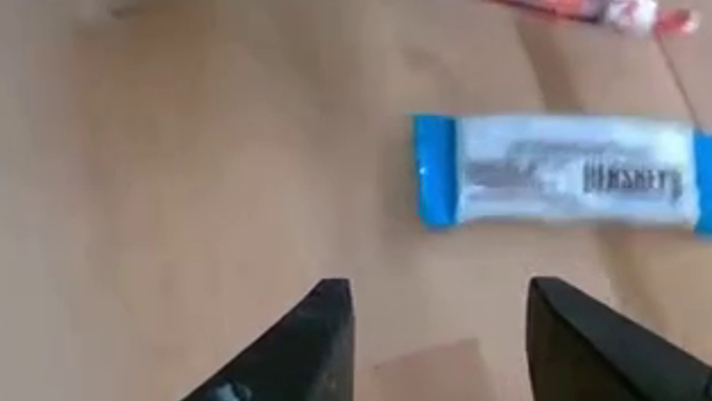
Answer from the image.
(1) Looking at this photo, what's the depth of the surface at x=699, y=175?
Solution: Approximately 209 millimetres.
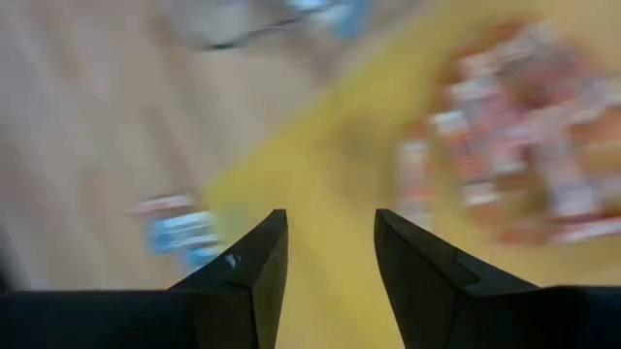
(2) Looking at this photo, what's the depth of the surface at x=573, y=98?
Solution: Approximately 177 millimetres.
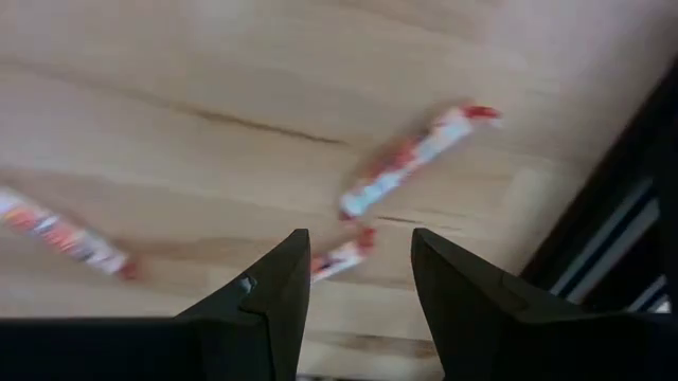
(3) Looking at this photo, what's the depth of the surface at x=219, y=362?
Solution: Approximately 39 millimetres.
